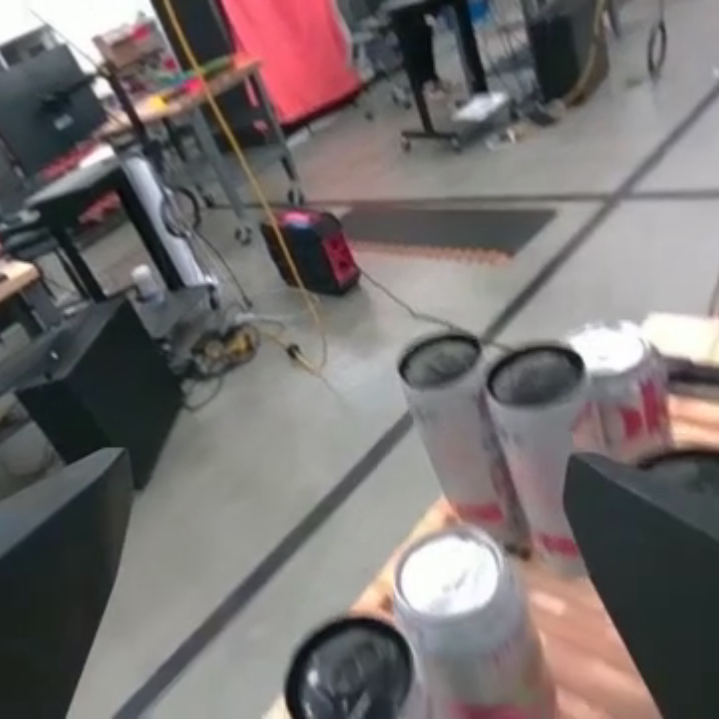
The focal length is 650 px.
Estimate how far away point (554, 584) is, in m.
0.421
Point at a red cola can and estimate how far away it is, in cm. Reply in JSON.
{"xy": [620, 358], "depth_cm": 38.9}
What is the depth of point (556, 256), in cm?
271.5
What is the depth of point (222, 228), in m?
4.670
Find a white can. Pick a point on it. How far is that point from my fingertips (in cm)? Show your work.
Where the fingertips would meet: pixel (351, 478), depth ≈ 11.0 cm
White can: pixel (536, 380), depth ≈ 35.6 cm
Ahead = object depth - fingertip depth = 35.6 - 11.0 = 24.6 cm
Right of the fingertips ≈ 12.5 cm
Down from the fingertips ≈ -1.1 cm
Straight-line distance = √(ahead² + right² + down²) = √(24.6² + 12.5² + (-1.1)²) = 27.6 cm
